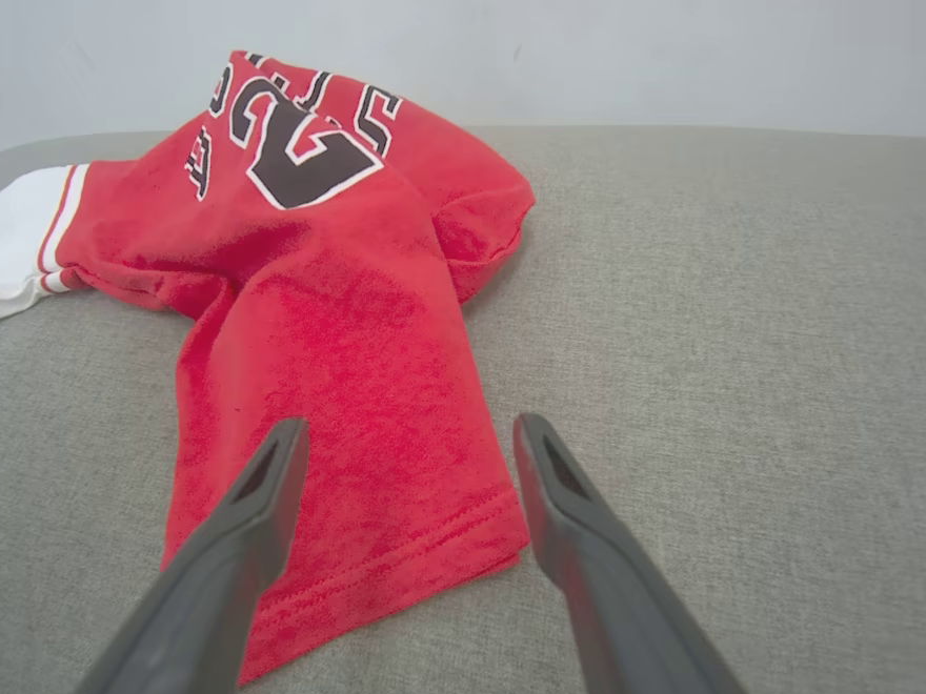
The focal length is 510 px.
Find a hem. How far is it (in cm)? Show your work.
Pixel: (388, 556)
Edges: (365, 562), (389, 615)
Size in the image = sqrt((389 - 365)^2 + (615 - 562)^2) = 58 px
True size ≈ 1.7 cm
Distance from the camera = focal length * true size / size in the image = 510 * 1.7 / 58 = 14.9 cm
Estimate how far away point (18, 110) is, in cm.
75.0
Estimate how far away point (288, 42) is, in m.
0.589
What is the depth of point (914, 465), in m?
0.163
